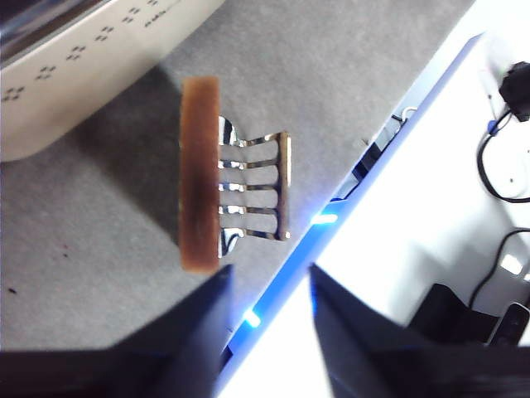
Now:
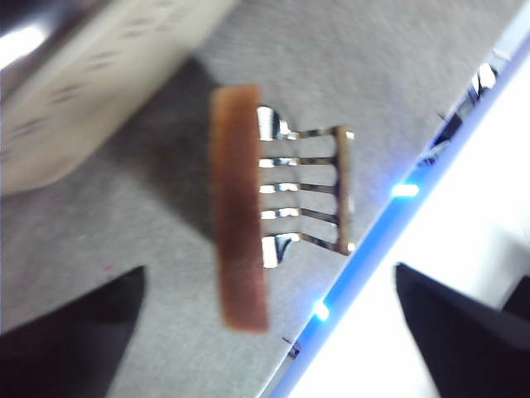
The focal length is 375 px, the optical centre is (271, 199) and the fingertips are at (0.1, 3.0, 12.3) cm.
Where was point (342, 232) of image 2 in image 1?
[281, 222]
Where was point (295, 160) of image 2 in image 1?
[243, 164]
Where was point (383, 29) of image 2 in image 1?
[319, 65]
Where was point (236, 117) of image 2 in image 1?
[202, 98]
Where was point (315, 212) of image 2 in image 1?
[259, 208]
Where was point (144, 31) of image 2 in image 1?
[130, 21]
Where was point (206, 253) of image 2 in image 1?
[159, 240]
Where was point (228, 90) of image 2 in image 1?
[196, 77]
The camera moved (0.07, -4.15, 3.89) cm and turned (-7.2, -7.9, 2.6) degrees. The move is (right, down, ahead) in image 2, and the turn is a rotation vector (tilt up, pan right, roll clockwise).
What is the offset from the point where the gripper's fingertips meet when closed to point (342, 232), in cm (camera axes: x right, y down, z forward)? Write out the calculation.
In image 1: (281, 222)
Lens distortion: small
Corrected for the turn = (281, 222) rotated by (7.2, 7.9, -2.6) degrees = (333, 173)
Disparity in y = 173 - 232 = -59 px
Pixels from centre = 173 - 199 = -26 px
Depth = (focal length · move down - pixels from centre · move ahead) / disparity = (375 · (-4.15) - (-26) · 3.89) / (-59) = (-1556.25 - (-101.14)) / (-59) = -1455.11 / (-59) = 24.7 cm
Right of the camera = (x - centre x) · depth / focal length = (342 - 271) · 24.7 / 375 = 4.7 cm
Down from the camera = (y - centre y) · depth / focal length = (232 - 199) · 24.7 / 375 = 2.2 cm
Offset = (right, down, depth) - fingertips = (4.7, 2.2, 24.7) - (0.1, 3.0, 12.3) = (4.6, -0.8, 12.4) cm
Is that point where the fingertips would close? no
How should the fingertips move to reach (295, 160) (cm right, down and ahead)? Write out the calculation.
In image 1: (243, 164)
Lens distortion: small
Corrected for the turn = (243, 164) rotated by (7.2, 7.9, -2.6) degrees = (292, 116)
Disparity in y = 116 - 160 = -44 px
Pixels from centre = 116 - 199 = -83 px
Depth = (focal length · move down - pixels from centre · move ahead) / disparity = (375 · (-4.15) - (-83) · 3.89) / (-44) = (-1556.25 - (-322.87)) / (-44) = -1233.38 / (-44) = 28.0 cm
Right of the camera = (x - centre x) · depth / focal length = (295 - 271) · 28.0 / 375 = 1.8 cm
Down from the camera = (y - centre y) · depth / focal length = (160 - 199) · 28.0 / 375 = -2.9 cm
Offset = (right, down, depth) - fingertips = (1.8, -2.9, 28.0) - (0.1, 3.0, 12.3) = (1.7, -5.9, 15.7) cm
Is that point where the fingertips would close? no
